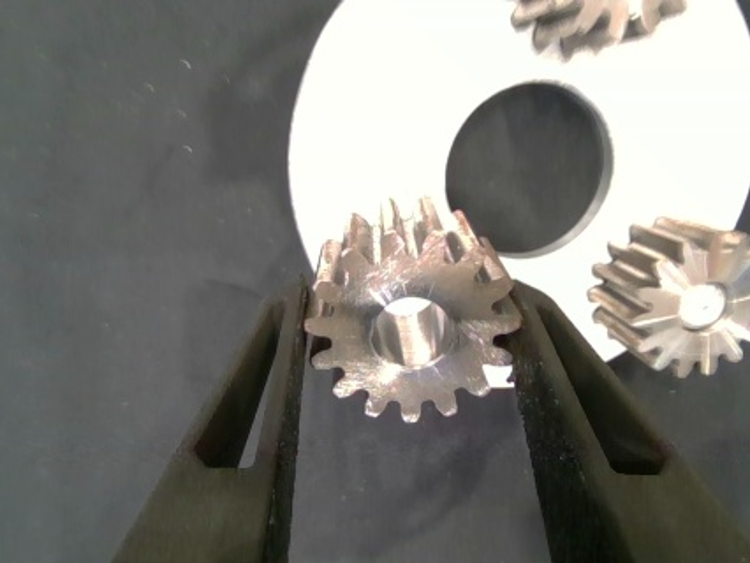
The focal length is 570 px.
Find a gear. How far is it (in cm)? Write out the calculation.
Pixel: (683, 289)
Edge pixels: (672, 361), (697, 226)
Apparent span = sqrt((697 - 672)^2 + (361 - 226)^2) = 137 px
Real span ≈ 3.8 cm
Distance = focal length * real span / apparent span = 570 * 3.8 / 137 = 15.8 cm
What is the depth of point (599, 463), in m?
0.078
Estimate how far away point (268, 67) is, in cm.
15.7
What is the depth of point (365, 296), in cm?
10.9
